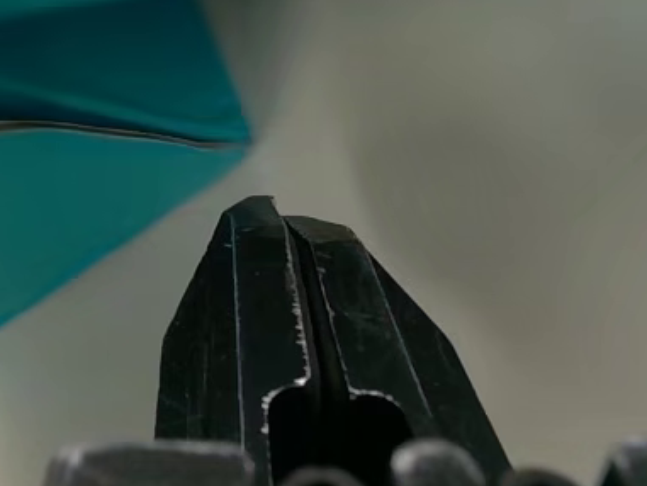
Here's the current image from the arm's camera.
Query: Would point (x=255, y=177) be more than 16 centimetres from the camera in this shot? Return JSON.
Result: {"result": false}
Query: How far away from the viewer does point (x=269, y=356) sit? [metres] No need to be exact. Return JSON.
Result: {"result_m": 0.06}
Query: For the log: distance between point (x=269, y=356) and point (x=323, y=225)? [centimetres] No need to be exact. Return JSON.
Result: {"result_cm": 2}
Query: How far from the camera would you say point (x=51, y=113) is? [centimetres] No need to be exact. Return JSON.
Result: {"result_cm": 8}
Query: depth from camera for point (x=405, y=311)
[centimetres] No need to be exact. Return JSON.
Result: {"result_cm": 7}
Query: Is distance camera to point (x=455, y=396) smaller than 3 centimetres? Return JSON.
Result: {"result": false}
